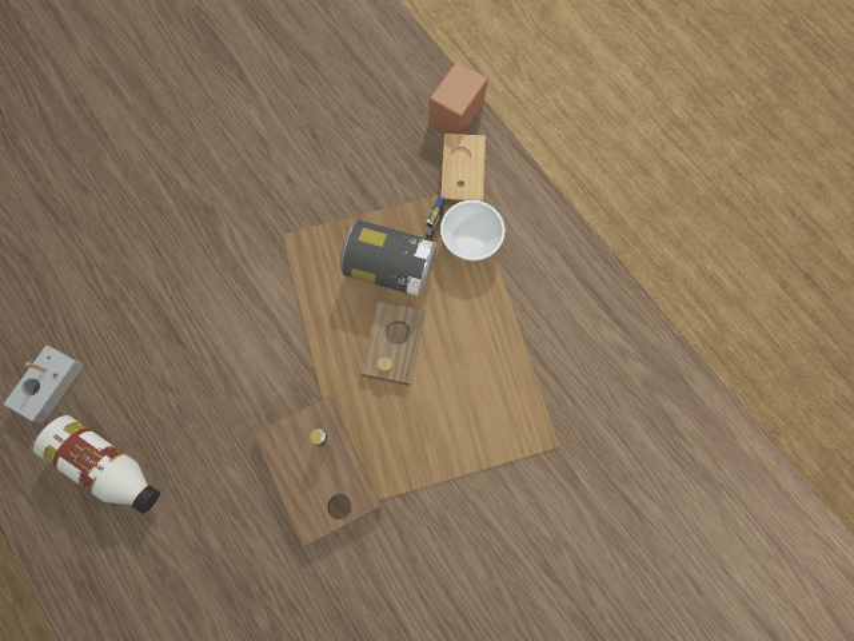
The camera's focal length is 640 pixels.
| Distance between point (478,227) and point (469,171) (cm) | 7.8 |
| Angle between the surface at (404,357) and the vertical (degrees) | 90 |
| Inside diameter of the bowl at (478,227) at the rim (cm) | 7.7 |
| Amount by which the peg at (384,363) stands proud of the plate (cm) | 1.1 |
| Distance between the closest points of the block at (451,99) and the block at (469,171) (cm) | 0.6 |
